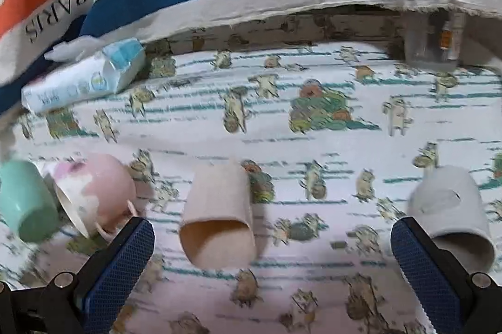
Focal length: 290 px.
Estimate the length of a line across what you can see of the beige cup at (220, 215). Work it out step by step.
Actual span ≈ 6.6 cm
Endpoints: (181, 219), (252, 212)
Span in the image = √((252 - 181)² + (219 - 212)²) = 71 px
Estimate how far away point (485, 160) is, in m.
0.331
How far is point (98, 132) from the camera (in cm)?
37.0
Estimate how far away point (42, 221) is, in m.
0.274
